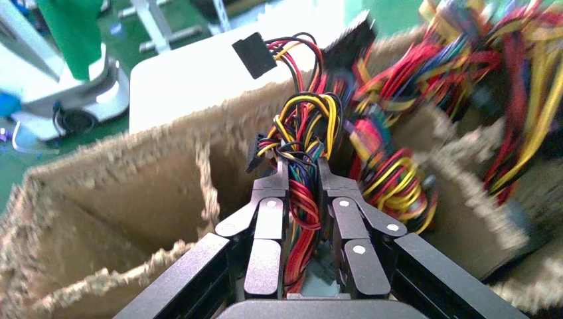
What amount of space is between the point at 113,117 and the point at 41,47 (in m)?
0.46

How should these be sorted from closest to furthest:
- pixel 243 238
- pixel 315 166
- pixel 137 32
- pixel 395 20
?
pixel 243 238 → pixel 315 166 → pixel 395 20 → pixel 137 32

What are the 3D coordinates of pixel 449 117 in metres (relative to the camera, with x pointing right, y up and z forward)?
(0.134, 0.036, 0.233)

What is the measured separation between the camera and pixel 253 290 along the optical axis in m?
0.07

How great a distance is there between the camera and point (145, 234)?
0.29 metres

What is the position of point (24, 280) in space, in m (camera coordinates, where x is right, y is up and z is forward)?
(-0.159, -0.072, 0.176)

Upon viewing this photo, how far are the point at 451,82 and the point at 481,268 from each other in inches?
4.87

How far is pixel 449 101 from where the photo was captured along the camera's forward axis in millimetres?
228

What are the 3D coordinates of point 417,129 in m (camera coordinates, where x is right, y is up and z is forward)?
(0.102, 0.026, 0.221)

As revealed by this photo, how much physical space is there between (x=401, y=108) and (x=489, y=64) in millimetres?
65

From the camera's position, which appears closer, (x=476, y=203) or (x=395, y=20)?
(x=476, y=203)

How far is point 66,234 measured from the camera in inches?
8.61

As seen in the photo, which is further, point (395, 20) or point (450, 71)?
point (395, 20)

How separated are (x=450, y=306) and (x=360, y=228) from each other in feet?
0.11

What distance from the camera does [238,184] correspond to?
28.0cm

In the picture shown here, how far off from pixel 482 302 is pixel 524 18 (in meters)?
0.19

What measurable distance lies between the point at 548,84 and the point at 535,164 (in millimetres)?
55

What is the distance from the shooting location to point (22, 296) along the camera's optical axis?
0.560 ft

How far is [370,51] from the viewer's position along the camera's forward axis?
9.17 inches

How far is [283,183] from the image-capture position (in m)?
0.13

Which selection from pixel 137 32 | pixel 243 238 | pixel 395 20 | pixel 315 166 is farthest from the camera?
pixel 137 32

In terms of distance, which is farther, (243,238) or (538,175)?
(538,175)

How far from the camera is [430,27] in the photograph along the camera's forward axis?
207mm
